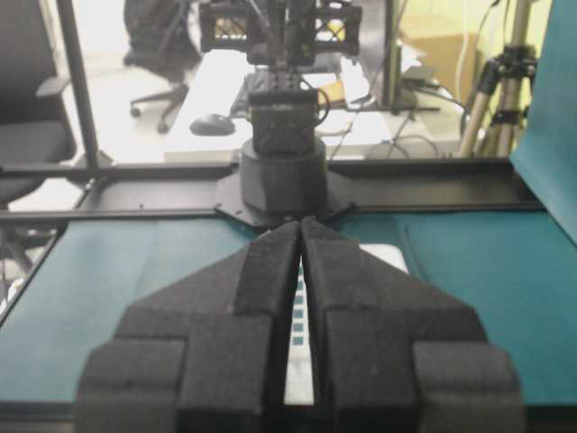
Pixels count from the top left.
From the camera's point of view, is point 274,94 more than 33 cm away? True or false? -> true
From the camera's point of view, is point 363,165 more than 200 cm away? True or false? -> false
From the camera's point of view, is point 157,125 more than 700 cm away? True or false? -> false
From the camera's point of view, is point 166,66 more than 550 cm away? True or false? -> false
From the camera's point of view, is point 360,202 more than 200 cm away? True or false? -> false
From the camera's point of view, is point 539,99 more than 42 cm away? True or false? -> true
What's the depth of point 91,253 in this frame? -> 73.8 cm
